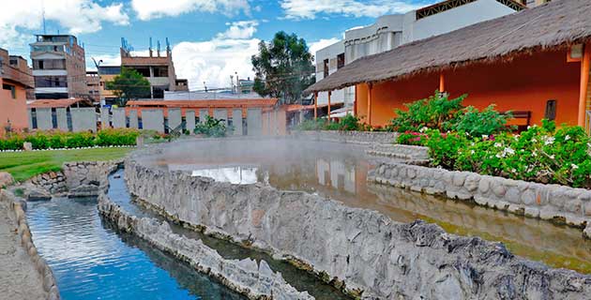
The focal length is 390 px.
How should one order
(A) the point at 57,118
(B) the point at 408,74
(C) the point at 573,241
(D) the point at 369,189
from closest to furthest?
(C) the point at 573,241 → (D) the point at 369,189 → (B) the point at 408,74 → (A) the point at 57,118

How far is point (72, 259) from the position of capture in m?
6.91

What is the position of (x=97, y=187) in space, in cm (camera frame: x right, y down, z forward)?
(-653, 125, 1285)

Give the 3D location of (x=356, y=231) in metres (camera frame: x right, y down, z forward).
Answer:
(0.76, 1.01, 4.88)

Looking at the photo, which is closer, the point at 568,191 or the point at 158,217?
the point at 568,191

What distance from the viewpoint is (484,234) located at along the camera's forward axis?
5.02 metres

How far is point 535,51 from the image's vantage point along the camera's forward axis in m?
10.4

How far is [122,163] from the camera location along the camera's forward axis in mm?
16016

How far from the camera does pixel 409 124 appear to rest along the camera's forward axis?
1445cm

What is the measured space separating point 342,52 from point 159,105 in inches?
643

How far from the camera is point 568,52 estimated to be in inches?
397

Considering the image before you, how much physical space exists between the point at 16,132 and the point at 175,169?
61.1ft

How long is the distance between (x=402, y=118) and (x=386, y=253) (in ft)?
36.4

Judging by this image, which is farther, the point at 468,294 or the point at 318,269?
the point at 318,269

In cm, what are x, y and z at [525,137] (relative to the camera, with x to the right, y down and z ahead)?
(404, -22, 684)

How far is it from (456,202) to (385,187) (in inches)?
65.2

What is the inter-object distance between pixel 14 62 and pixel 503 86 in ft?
157

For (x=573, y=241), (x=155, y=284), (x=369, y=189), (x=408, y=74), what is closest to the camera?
(x=573, y=241)

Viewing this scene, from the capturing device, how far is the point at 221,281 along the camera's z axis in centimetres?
565

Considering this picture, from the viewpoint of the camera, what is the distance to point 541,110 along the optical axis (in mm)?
12695

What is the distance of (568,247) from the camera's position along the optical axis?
449 centimetres

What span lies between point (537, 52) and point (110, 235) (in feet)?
37.6

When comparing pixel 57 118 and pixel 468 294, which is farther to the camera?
pixel 57 118
